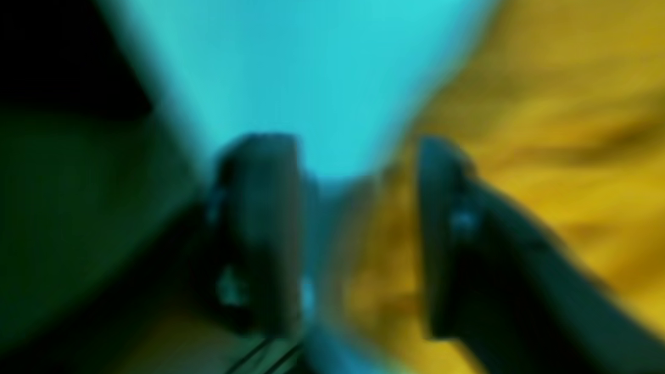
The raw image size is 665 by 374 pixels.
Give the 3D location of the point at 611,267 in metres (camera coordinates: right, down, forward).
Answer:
(0.104, 0.030, 0.166)

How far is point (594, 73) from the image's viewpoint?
0.588 feet

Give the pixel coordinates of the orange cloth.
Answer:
(657, 142)

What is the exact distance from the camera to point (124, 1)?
0.262m

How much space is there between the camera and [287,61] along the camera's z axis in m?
0.229

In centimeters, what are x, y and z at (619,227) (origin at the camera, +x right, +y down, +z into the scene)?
(10.5, 1.5, 16.5)

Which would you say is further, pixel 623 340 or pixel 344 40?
pixel 344 40

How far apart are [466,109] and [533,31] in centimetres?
4.1

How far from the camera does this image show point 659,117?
0.163m

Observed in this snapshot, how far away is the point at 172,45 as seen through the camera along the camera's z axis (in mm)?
253

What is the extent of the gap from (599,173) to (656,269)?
4.1 cm

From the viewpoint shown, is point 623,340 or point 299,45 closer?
point 623,340

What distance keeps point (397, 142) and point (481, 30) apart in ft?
0.192

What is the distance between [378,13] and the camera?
0.212 metres

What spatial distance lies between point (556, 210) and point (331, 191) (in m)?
0.101

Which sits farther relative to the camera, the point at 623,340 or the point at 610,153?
the point at 610,153

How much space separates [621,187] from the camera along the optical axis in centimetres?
16.4

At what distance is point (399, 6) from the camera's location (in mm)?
208
